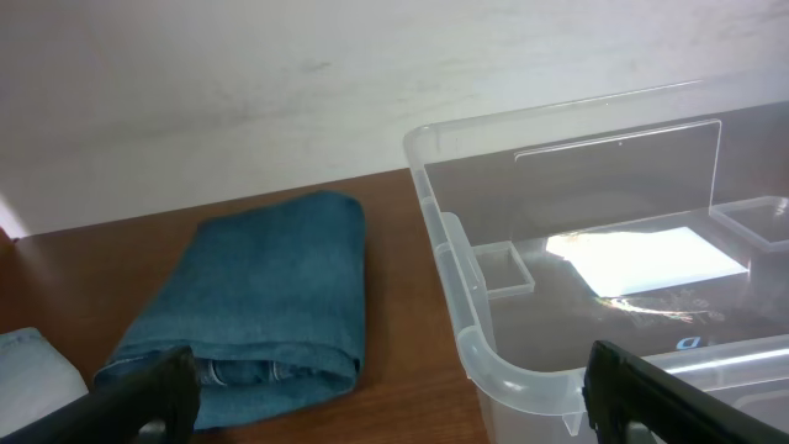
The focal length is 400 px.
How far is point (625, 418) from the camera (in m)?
0.081
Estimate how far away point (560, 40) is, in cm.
55.6
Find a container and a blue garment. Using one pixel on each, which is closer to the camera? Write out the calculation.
Container: pixel (604, 201), depth ~ 39.2 cm
Blue garment: pixel (259, 302), depth ~ 31.7 cm
Depths: 31.7 < 39.2
Answer: blue garment
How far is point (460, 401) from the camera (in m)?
0.270
